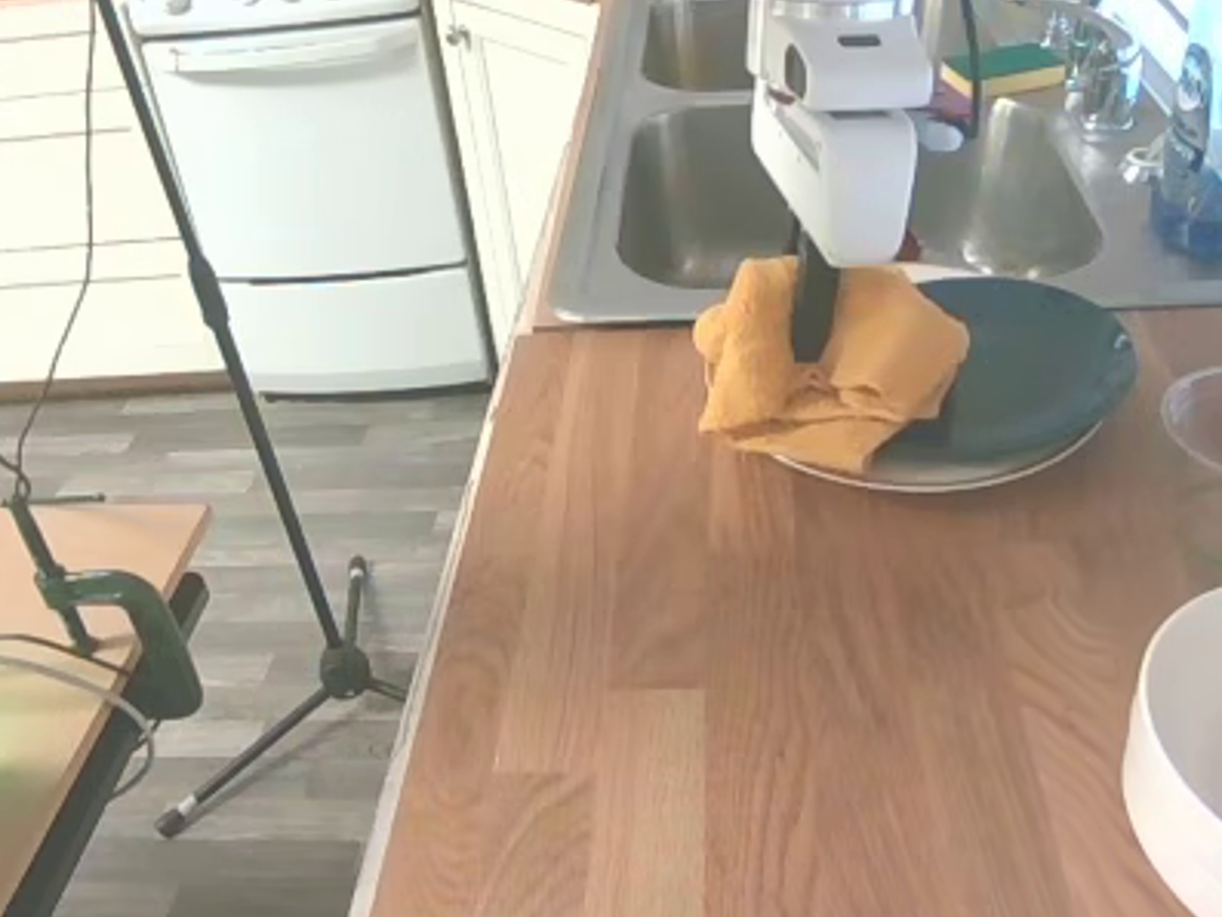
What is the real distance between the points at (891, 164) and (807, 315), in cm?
14.7
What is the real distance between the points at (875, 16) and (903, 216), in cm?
10.5
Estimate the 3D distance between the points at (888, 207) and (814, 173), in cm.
5.3
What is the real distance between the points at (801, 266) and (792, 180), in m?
0.052
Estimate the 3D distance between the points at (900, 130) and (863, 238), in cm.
5.6
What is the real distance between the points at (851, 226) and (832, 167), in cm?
3.2
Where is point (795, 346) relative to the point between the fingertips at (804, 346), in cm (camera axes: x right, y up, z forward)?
-0.8, 0.0, -1.3
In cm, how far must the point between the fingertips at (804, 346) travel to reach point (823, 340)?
1.7
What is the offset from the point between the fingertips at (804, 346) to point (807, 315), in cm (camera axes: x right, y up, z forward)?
-0.3, 1.9, -2.6
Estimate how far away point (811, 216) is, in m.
0.650
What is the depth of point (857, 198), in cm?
60.0
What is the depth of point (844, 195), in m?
0.599
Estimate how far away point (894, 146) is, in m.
0.596
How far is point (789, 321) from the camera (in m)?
0.742
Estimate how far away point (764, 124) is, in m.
0.754
